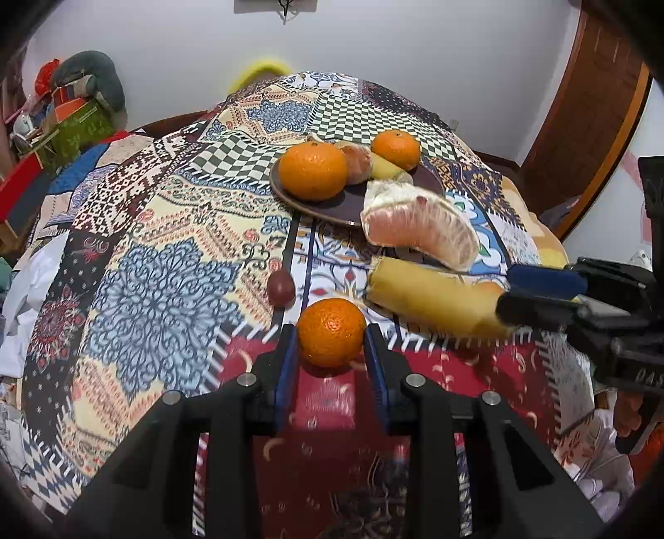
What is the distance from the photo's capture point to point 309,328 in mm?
113

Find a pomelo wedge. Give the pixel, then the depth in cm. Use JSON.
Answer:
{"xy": [419, 226], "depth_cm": 18.9}

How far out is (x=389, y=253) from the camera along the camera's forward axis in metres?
0.214

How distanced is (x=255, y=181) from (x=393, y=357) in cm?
23.2

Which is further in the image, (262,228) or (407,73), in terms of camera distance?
(407,73)

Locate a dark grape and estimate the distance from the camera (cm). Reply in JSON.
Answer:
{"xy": [281, 287], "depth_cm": 16.4}

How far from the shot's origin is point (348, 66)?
1.070m

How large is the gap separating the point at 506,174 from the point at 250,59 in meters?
2.037

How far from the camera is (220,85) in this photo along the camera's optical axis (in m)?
1.018

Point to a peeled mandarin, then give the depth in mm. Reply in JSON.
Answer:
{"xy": [357, 164], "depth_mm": 234}

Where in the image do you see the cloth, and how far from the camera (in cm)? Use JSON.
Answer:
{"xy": [158, 290], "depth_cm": 15.0}

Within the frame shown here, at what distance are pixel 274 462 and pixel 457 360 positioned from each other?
0.426 ft

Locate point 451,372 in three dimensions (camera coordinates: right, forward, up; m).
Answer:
(0.077, 0.142, -0.068)

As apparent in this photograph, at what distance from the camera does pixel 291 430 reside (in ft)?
0.374

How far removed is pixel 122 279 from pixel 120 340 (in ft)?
0.155

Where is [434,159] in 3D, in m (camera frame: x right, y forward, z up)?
(0.160, 0.352, 0.170)

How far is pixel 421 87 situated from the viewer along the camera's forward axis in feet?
3.961

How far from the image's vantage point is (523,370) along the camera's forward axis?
142 mm

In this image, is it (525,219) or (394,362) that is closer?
(394,362)

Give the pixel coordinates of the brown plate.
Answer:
[316,205]

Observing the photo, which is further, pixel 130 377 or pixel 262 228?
pixel 262 228

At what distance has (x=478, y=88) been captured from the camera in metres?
1.184
